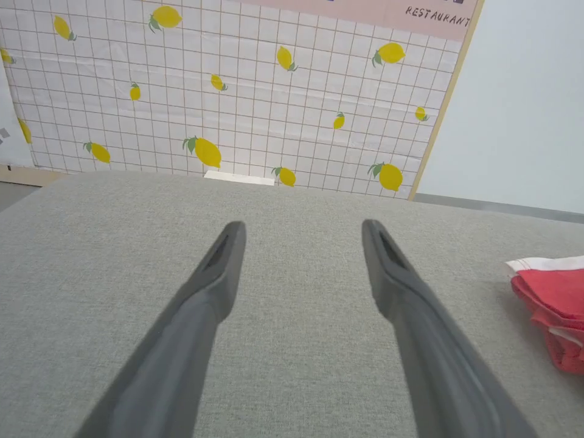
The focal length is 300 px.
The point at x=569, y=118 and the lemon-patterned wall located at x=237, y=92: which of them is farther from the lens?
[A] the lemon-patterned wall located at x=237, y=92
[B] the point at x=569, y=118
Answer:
[B] the point at x=569, y=118
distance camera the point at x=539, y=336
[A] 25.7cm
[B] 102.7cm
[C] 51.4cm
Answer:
[A] 25.7cm
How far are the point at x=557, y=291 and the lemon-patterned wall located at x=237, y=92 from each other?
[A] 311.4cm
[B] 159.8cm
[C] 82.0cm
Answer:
[C] 82.0cm
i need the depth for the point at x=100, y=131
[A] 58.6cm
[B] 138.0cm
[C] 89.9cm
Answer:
[C] 89.9cm
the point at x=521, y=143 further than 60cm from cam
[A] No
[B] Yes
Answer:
[B] Yes
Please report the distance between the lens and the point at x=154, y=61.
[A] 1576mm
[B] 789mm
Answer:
[B] 789mm
